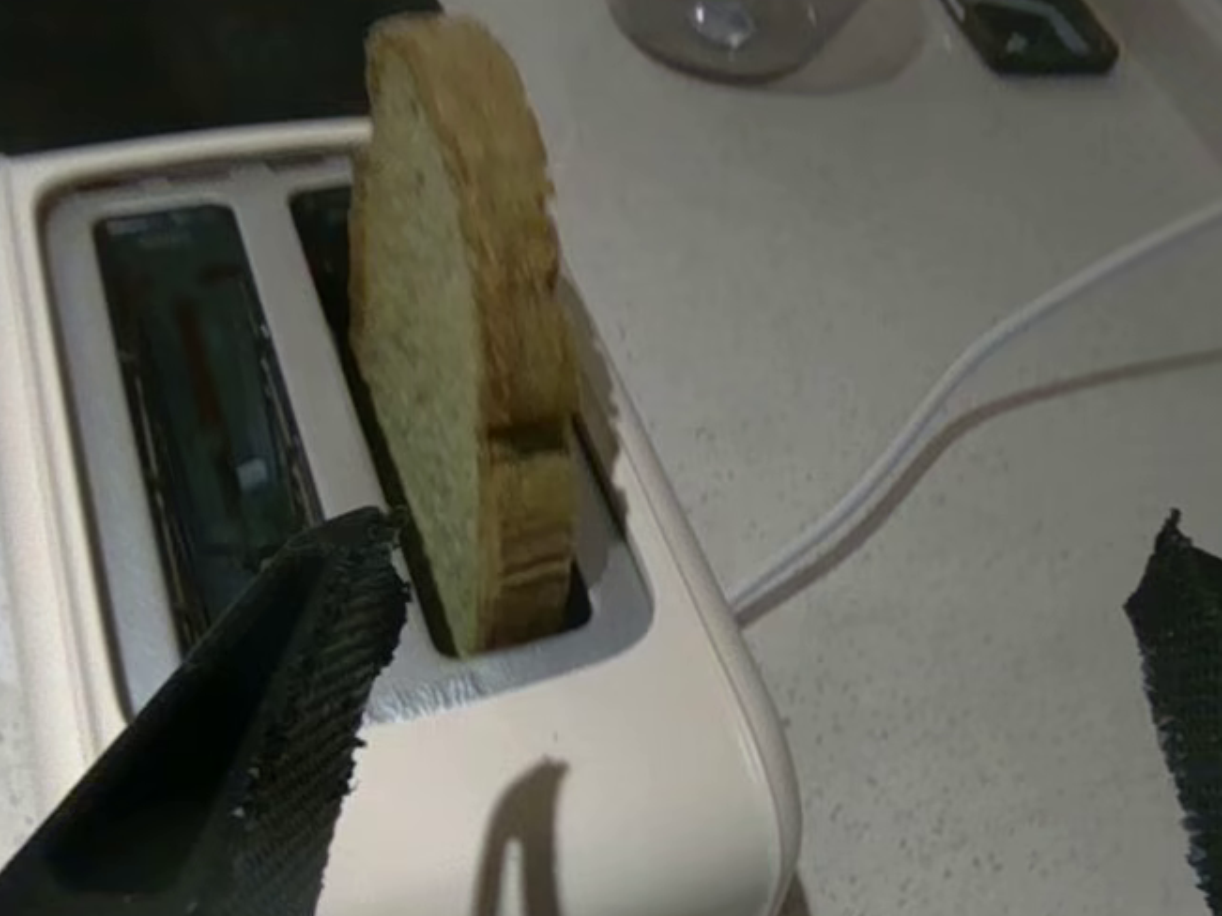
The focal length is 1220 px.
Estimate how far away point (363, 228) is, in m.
0.252
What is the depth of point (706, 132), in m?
0.590
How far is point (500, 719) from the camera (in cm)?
21.2
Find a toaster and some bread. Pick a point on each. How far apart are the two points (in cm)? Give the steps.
Toaster: at (567, 817), depth ≈ 20.5 cm
Bread: at (460, 333), depth ≈ 19.5 cm
Difference across the image ≈ 8.1 cm
Depth difference = 20.5 - 19.5 = 1.0 cm
Straight-line distance = √(difference across the image² + depth difference²) = √(8.1² + 1.0²) = 8.2 cm
